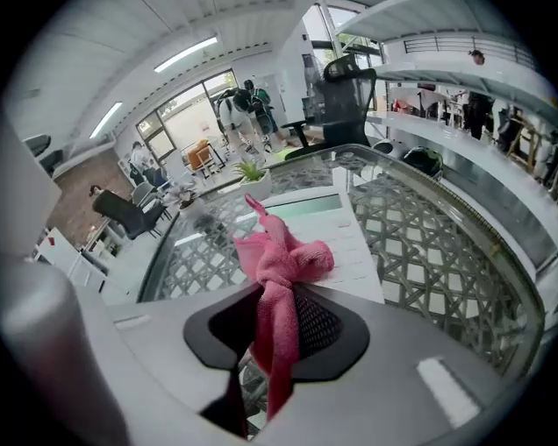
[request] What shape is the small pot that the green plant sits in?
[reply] The plant's white pot looks boxy, with straight sides.
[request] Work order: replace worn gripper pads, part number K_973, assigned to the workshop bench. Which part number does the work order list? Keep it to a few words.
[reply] Part number K_973
[request] Give me the depth of the surface at (368, 256). (Unit: meters) Just the number.
[reply] 0.112
[request] How far does the camera sit from the spot near (341, 233) (meters)? Just the number.
[reply] 0.134
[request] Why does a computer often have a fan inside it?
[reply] A fan moves air past the hot parts so they don't overheat.
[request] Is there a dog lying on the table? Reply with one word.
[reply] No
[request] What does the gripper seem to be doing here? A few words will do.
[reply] Picking up or moving a pink cloth
